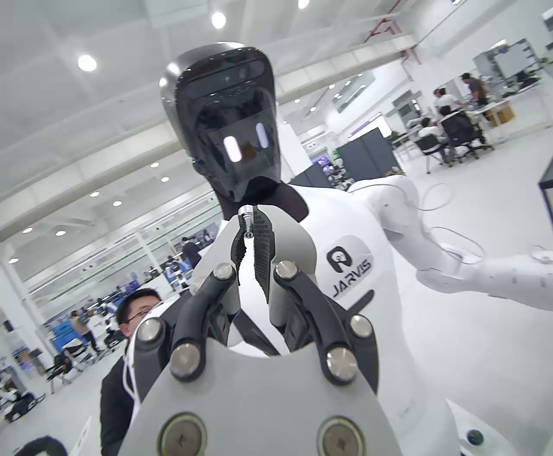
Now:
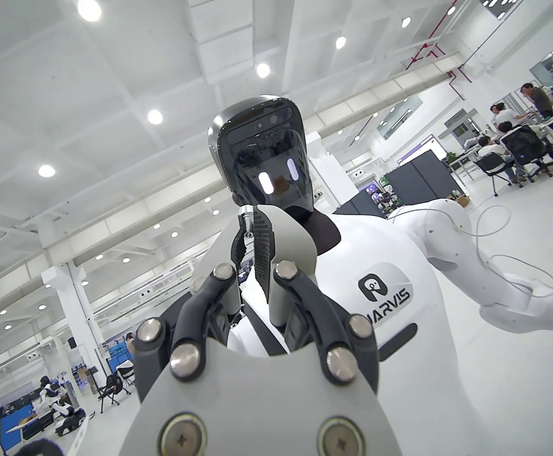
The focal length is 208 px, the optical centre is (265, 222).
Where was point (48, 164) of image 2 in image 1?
out of view
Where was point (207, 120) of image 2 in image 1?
[152, 70]
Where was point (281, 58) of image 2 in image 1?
[239, 10]
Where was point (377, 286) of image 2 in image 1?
[343, 258]
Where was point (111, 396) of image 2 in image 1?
[61, 376]
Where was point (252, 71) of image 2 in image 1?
[206, 18]
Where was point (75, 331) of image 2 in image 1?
[10, 313]
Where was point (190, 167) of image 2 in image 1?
[130, 126]
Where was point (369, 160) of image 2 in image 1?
[322, 133]
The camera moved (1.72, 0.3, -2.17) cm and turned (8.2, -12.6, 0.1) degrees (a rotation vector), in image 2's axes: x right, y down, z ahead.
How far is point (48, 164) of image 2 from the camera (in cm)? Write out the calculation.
In image 1: out of view, so can't triangulate
Estimated depth ≈ 323.5 cm
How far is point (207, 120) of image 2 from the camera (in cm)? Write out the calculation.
In image 1: (152, 70)
Lens distortion: too large to triangulate
Estimated depth ≈ 405.8 cm
